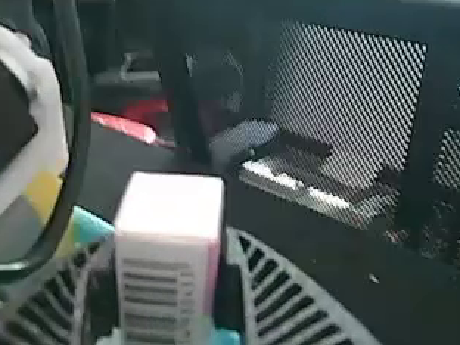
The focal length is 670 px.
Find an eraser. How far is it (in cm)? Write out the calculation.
Location: (165, 310)
Opposite edges: (118, 312), (213, 319)
Size in pixels = √((213 − 118)² + (319 − 312)²) = 95 px
Actual size ≈ 1.7 cm
Distance from the camera = focal length × actual size ÷ size in pixels = 670 × 1.7 ÷ 95 = 12.0 cm
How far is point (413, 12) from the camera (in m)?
0.44
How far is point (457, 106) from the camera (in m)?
0.46
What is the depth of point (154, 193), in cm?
12.4
